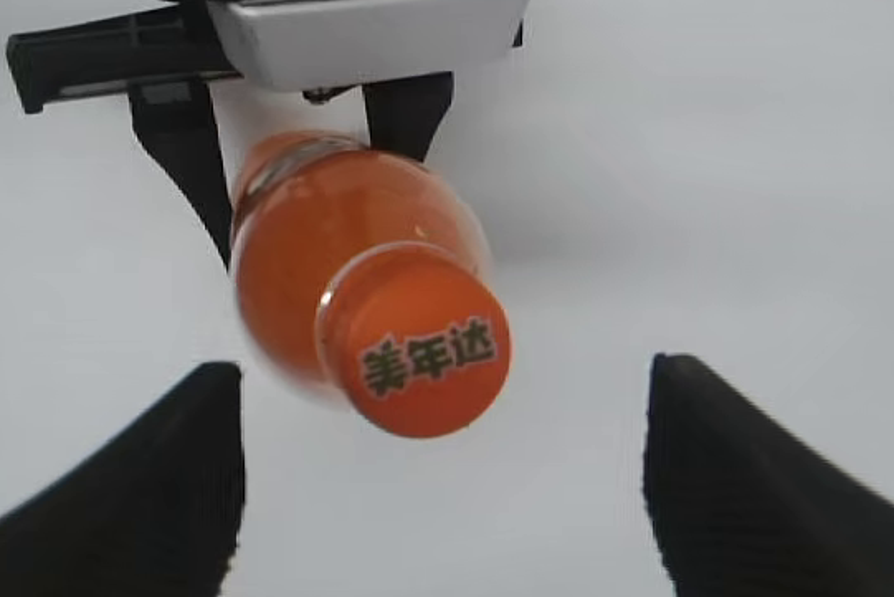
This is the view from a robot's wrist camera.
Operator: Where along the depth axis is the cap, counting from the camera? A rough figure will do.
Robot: 13 cm
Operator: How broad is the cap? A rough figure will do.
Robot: 3 cm
